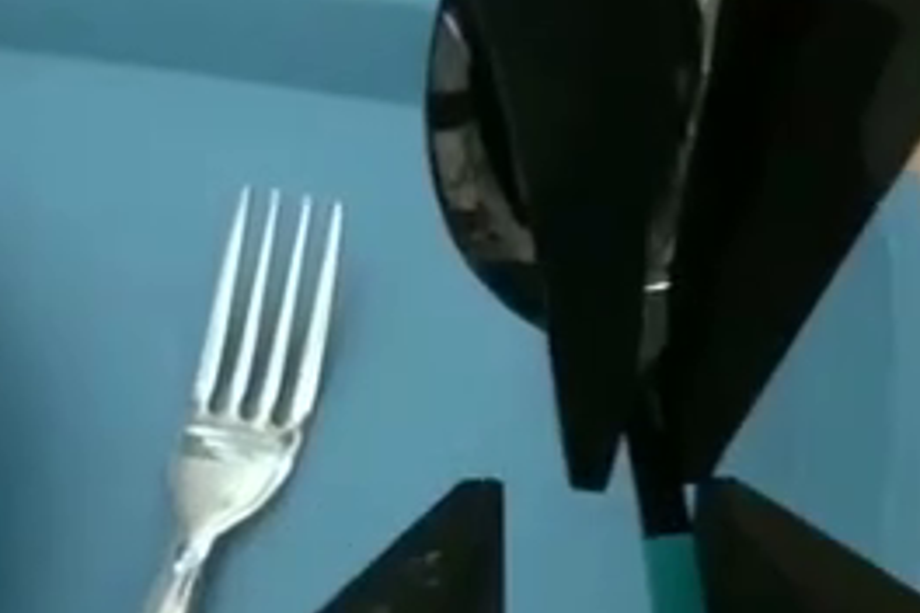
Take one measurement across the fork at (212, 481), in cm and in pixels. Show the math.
Actual size ~ 2.0 cm
Edge pixels: (171, 470), (271, 499)
Size in the image = sqrt((271 - 171)**2 + (499 - 470)**2) = 104 px
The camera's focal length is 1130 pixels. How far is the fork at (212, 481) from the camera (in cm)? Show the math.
Depth = focal length * actual size / size in the image = 1130 * 2.0 / 104 = 21.7 cm
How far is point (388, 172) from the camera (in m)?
0.237
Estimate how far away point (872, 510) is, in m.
0.184
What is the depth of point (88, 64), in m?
0.256
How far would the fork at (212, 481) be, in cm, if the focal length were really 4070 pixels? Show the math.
Depth = focal length * actual size / size in the image = 4070 * 2.0 / 104 = 78.3 cm
